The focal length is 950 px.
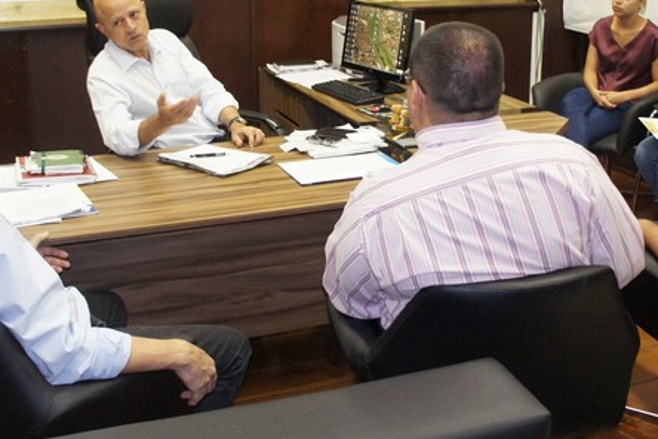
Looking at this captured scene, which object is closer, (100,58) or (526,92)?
(100,58)

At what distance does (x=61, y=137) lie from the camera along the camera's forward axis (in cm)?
482

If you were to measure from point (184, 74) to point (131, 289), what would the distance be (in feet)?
4.24

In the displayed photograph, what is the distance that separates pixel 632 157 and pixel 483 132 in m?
3.38

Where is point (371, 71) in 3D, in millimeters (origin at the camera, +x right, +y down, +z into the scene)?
(193, -675, 4319)

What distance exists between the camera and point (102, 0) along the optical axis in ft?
11.1

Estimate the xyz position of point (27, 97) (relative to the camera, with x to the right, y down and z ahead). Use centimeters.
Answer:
(-147, -60, 470)

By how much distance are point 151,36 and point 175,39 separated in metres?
0.12

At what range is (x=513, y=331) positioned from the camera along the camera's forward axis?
177cm

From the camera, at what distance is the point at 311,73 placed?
4.65m

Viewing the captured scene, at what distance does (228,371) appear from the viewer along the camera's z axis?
228 cm

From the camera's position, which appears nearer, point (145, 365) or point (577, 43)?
point (145, 365)

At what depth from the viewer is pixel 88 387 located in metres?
1.95

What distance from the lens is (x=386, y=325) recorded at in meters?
1.99

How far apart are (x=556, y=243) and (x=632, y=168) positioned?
3.61 metres

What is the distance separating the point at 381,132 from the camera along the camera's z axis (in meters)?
3.38

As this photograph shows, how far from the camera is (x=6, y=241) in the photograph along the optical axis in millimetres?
1879

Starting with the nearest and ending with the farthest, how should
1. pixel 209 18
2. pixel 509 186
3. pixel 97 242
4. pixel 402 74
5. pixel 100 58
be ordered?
pixel 509 186
pixel 97 242
pixel 100 58
pixel 402 74
pixel 209 18

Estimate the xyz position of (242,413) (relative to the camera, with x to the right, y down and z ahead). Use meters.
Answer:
(-0.11, 0.25, 1.25)

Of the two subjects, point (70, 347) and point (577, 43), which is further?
point (577, 43)

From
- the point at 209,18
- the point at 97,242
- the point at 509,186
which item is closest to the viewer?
the point at 509,186

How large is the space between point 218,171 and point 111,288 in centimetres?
52

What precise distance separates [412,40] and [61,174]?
178 cm
